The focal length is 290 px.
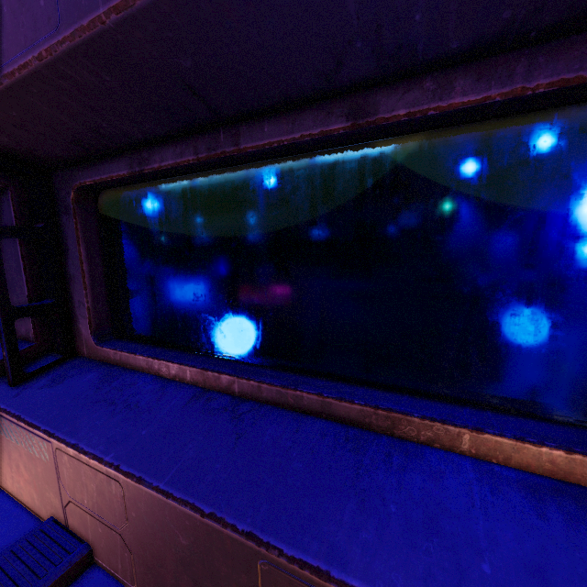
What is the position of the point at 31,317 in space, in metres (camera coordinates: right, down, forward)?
(-2.10, 0.19, 2.35)

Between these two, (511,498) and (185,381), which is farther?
(185,381)

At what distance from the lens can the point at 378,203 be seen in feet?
4.28

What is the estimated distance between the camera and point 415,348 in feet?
4.35

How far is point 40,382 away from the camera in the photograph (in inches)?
80.7

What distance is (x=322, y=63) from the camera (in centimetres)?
100

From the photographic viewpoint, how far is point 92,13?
0.93 m

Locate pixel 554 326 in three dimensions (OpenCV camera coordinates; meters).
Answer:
(0.97, 0.12, 1.09)

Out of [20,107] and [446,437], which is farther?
[20,107]

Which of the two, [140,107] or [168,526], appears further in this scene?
[140,107]

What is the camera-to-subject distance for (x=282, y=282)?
159cm

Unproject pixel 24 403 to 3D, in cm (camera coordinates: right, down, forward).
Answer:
(-171, 70, 186)

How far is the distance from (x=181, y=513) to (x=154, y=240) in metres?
1.57

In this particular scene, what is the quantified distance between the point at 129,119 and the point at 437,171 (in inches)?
56.4

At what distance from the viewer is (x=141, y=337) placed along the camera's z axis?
2.22 metres

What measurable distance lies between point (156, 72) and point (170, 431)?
5.15 feet

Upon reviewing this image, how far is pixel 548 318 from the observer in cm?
110

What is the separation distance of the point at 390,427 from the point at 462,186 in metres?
1.03

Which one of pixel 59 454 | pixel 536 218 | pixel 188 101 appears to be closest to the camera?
pixel 536 218

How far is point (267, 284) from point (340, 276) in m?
0.43

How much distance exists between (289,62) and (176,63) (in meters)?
0.41

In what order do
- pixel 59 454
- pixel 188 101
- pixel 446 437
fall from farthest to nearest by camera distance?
pixel 59 454 > pixel 188 101 > pixel 446 437

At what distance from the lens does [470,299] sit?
1.20m
